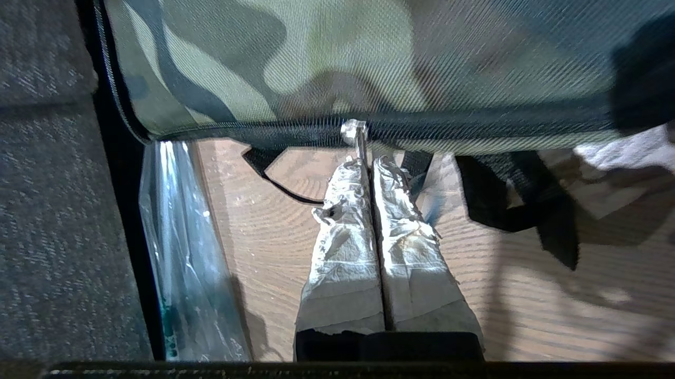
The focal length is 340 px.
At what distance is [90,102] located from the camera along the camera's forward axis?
47.7cm

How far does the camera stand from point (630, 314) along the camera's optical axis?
228 mm

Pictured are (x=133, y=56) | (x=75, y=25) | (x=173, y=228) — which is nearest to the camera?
(x=133, y=56)

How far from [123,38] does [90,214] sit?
387mm

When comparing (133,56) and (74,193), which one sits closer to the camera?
(133,56)

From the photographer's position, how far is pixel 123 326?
530 mm

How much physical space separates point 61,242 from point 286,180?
330 mm

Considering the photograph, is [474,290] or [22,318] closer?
[474,290]

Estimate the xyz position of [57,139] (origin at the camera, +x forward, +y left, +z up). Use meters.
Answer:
(0.451, 0.376, 0.071)

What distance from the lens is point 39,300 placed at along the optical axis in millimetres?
450

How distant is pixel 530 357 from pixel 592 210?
131 millimetres

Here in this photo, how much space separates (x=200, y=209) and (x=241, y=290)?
0.470 ft

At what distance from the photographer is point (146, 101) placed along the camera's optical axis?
8.30 inches

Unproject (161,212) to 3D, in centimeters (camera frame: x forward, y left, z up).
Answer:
(52.6, 27.5, -3.2)

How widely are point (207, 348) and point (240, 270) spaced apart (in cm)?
14.1

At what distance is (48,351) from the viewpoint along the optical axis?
462 millimetres

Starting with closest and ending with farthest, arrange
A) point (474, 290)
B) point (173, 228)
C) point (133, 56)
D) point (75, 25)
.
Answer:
point (133, 56) < point (474, 290) < point (75, 25) < point (173, 228)

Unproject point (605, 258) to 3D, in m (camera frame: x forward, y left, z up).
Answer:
(0.230, -0.182, -0.045)

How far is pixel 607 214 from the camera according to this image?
8.80 inches

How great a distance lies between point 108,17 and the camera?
0.204 m

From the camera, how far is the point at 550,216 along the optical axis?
236mm

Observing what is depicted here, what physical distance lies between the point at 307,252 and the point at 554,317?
26.0 centimetres

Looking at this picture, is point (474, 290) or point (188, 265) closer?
point (474, 290)
